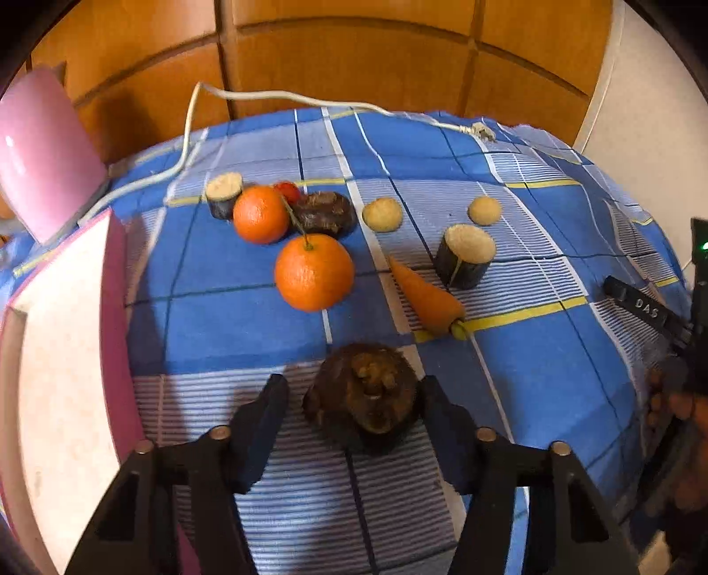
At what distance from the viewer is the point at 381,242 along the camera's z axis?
0.595 feet

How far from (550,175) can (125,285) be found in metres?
0.45

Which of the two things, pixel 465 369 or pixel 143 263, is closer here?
pixel 465 369

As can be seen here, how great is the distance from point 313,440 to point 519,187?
0.32m

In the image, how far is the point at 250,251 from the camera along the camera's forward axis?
6.68 inches

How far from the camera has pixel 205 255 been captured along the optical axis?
0.17m

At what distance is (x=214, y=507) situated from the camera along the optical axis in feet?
0.14

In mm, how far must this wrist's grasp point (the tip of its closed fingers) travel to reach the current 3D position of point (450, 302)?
63

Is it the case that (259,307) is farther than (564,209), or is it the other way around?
(564,209)

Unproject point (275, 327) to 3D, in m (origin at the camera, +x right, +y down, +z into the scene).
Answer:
(-0.041, 0.011, 0.141)

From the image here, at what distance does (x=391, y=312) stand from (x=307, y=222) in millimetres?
77

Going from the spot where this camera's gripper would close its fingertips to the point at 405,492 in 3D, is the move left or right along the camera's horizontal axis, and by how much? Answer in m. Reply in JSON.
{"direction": "right", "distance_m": 0.023}

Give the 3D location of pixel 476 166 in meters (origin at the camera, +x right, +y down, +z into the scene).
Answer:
(0.143, -0.161, 0.256)

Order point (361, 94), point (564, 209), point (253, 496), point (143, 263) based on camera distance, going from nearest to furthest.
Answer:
1. point (253, 496)
2. point (143, 263)
3. point (564, 209)
4. point (361, 94)

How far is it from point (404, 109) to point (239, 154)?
0.962 ft

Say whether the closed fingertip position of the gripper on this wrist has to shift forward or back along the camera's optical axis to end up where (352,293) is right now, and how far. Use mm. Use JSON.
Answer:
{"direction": "forward", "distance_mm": 25}

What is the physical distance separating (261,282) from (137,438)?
11.3 centimetres

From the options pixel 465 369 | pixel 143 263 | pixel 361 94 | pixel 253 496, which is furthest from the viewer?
pixel 361 94

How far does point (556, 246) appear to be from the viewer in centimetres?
19.7

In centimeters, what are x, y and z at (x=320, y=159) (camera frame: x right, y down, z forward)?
(-3.1, -14.7, 24.0)

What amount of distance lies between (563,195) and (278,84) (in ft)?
1.38

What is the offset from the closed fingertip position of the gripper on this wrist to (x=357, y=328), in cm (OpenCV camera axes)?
(0.3, -2.4, 1.3)

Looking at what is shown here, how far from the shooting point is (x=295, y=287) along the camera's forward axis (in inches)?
5.09

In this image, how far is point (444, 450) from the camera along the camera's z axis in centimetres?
7.6

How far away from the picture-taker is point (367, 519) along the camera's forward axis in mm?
89

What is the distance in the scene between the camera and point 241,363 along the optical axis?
0.13 metres

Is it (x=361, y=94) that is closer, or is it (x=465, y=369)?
(x=465, y=369)
